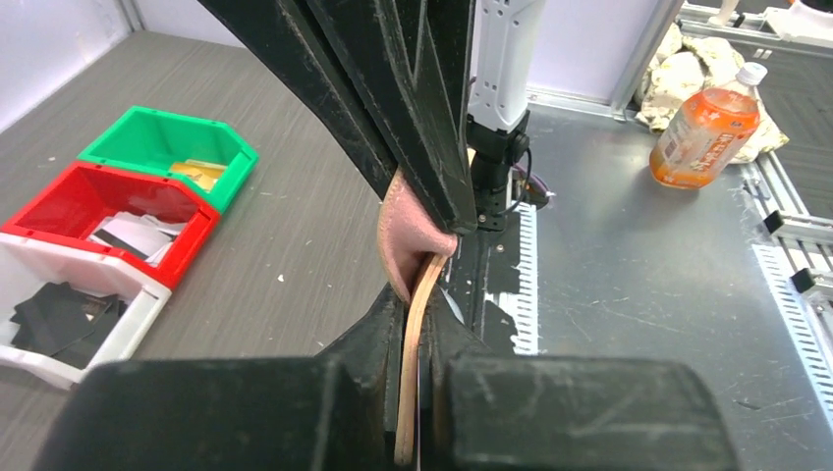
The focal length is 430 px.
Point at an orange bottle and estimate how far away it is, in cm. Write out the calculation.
Position in the image: (707, 128)
Edges: (684, 102), (740, 148)
Apparent span = √((740 - 684)² + (148 - 102)²) = 72 px
Real span ≈ 10.9 cm
Distance = focal length × real span / apparent span = 430 × 10.9 / 72 = 65.1 cm
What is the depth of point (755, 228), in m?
0.677
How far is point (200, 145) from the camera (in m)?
0.623
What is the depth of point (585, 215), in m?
0.658
